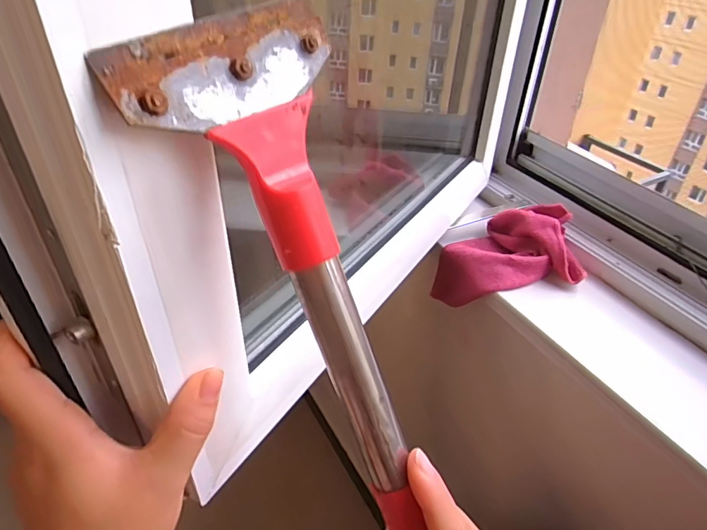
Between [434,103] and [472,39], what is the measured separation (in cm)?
9.4

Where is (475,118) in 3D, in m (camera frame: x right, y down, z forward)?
(0.145, -0.174, 0.542)

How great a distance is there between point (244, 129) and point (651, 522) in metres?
0.497

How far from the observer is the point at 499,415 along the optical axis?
626 millimetres

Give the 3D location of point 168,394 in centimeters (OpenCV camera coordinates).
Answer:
(-8.5, 6.0, 22.8)

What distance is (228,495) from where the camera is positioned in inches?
48.81

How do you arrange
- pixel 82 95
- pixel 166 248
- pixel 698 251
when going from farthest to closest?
pixel 698 251 → pixel 166 248 → pixel 82 95

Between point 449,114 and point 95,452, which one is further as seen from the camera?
point 449,114

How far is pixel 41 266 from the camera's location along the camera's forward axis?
0.212 m

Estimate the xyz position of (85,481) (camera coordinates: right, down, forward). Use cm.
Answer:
(-11.6, 9.5, 21.7)

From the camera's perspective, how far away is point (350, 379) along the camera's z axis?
0.683 feet

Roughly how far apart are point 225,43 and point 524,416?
1.838 feet

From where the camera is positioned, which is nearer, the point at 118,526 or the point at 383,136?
the point at 118,526

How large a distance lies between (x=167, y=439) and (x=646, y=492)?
42.3 cm

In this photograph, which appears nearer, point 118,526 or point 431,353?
point 118,526

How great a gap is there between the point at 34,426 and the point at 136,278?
0.091 metres

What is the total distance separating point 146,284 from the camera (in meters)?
0.192

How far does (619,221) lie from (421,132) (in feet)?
0.899

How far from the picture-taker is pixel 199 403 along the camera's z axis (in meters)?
0.229

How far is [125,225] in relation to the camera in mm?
175

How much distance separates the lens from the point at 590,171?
0.579 metres

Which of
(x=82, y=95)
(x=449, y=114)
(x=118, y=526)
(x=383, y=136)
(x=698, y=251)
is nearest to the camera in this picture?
(x=82, y=95)

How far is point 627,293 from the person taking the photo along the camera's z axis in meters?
0.496
